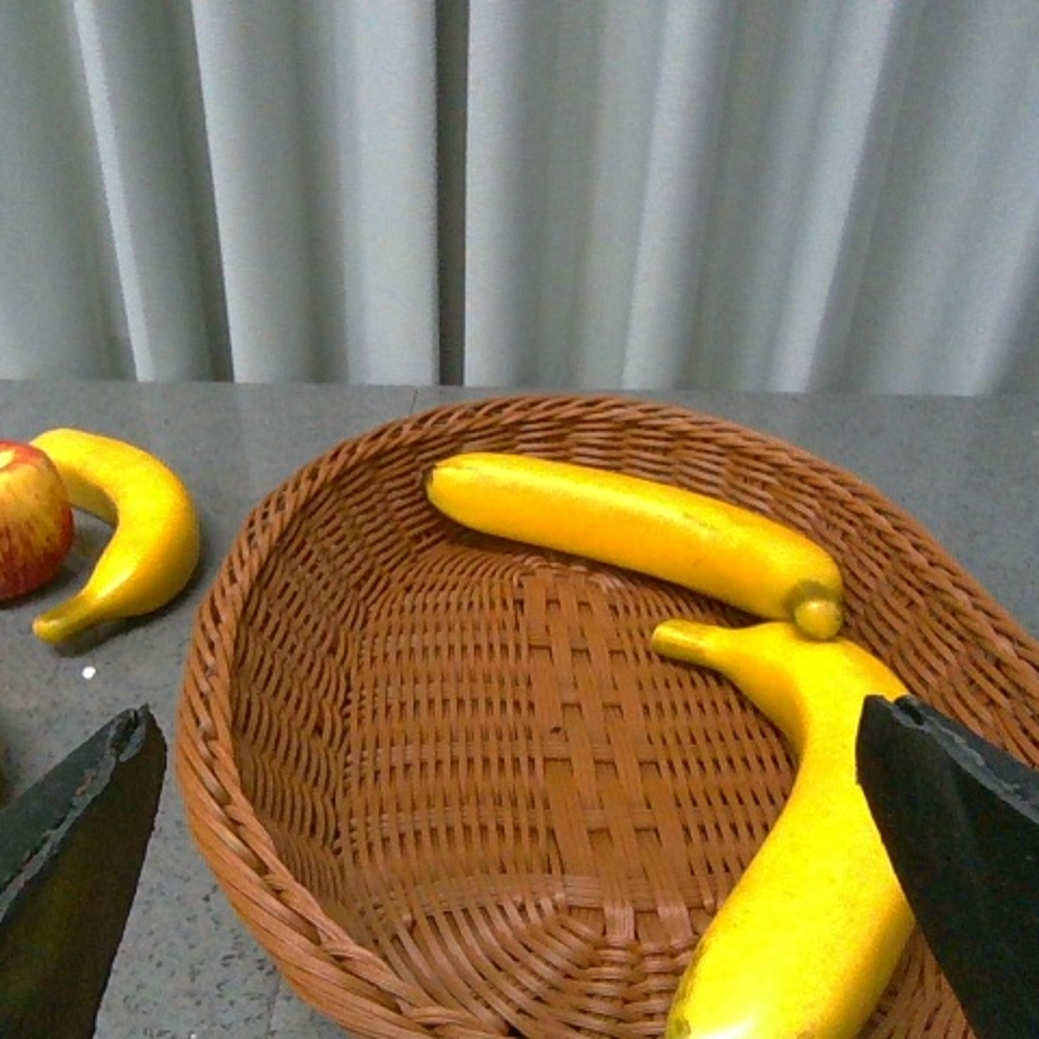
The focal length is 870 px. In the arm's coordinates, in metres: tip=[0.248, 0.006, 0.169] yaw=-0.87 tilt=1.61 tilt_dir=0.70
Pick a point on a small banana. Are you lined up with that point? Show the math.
Small banana: at (795, 957)
Where the gripper would land if lowered straight down: below the image
Error right in the image ~ 0.074 m
Error up in the image ~ 0.047 m
Image right, in the arm's axes = (cos(yaw), sin(yaw)) = (cos(-0.87), sin(-0.87)) = (0.645, -0.764)
Image up, in the arm's axes = (-sin(yaw), cos(yaw)) = (0.764, 0.645)
Move = error right * image right + error up * image up = 0.074 * (0.645, -0.764) + 0.047 * (0.764, 0.645) = (0.084, -0.026) m
Target = tip + move = (0.248, 0.006) + (0.084, -0.026) = (0.332, -0.020) m
Length of the move = sqrt(0.084**2 + (-0.026)**2) = 0.088 m
Lined up (within 0.02 m)? 0.088 >= 0.02, so no
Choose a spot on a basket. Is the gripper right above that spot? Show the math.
Basket: at (479, 812)
Where the gripper would land if lowered straight down: below the image
Error right in the image ~ 0.008 m
Error up in the image ~ 0.124 m
Image right, in the arm's axes = (cos(yaw), sin(yaw)) = (cos(-0.87), sin(-0.87)) = (0.645, -0.764)
Image up, in the arm's axes = (-sin(yaw), cos(yaw)) = (0.764, 0.645)
Move = error right * image right + error up * image up = 0.008 * (0.645, -0.764) + 0.124 * (0.764, 0.645) = (0.100, 0.074) m
Target = tip + move = (0.248, 0.006) + (0.100, 0.074) = (0.348, 0.080) m
Length of the move = sqrt(0.100**2 + 0.074**2) = 0.124 m
Lined up (within 0.02 m)? 0.124 >= 0.02, so no
